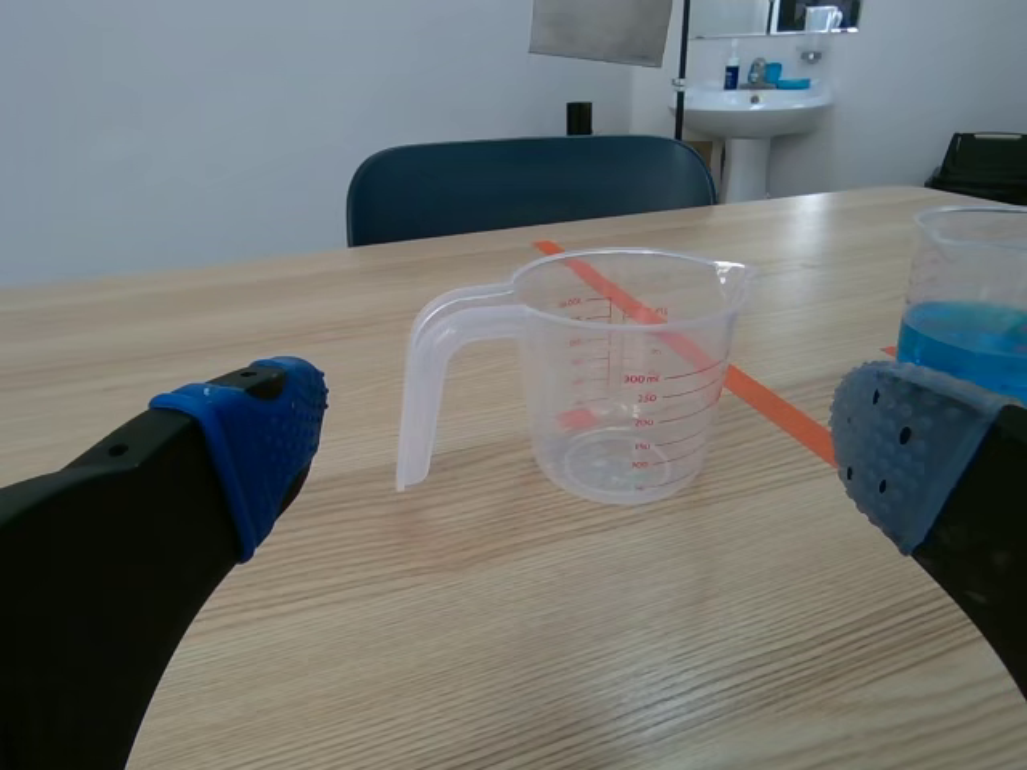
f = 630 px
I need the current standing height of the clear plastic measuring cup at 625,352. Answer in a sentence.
As it sits, the clear plastic measuring cup at 625,352 is 9.0 cm tall.
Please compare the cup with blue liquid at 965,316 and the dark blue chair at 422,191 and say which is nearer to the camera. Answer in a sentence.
Out of the cup with blue liquid at 965,316 and the dark blue chair at 422,191, closest to the camera is the cup with blue liquid.
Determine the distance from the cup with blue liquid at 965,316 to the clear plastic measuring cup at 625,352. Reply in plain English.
Straight-line distance, the cup with blue liquid at 965,316 to the clear plastic measuring cup at 625,352: 20.3 cm.
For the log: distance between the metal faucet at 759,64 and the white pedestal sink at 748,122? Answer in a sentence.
The actual distance between the metal faucet at 759,64 and the white pedestal sink at 748,122 is close to 29.9 cm.
